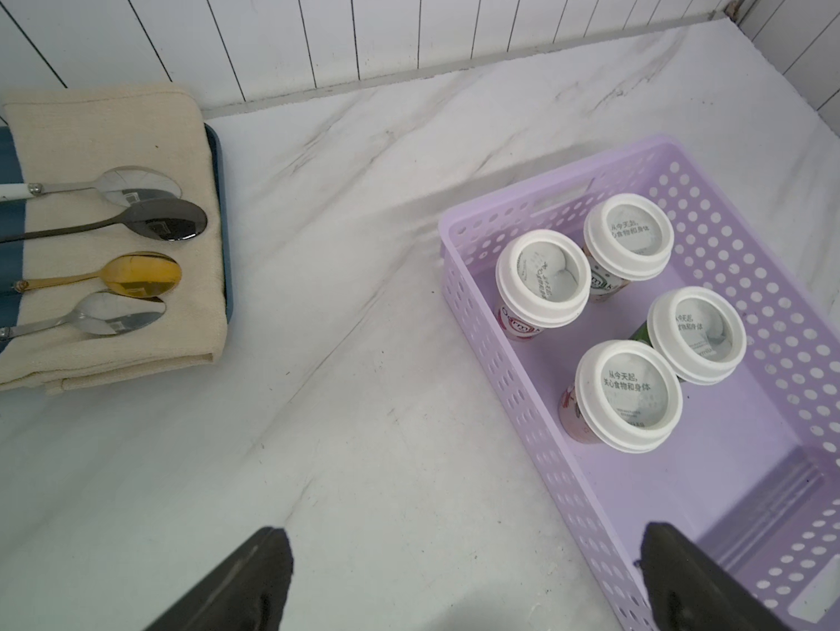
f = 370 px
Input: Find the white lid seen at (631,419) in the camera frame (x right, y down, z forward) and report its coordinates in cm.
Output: (11.8, 5.7, 24.9)
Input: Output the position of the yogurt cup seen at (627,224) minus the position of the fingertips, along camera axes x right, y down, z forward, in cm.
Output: (14.3, -12.9, 21.2)
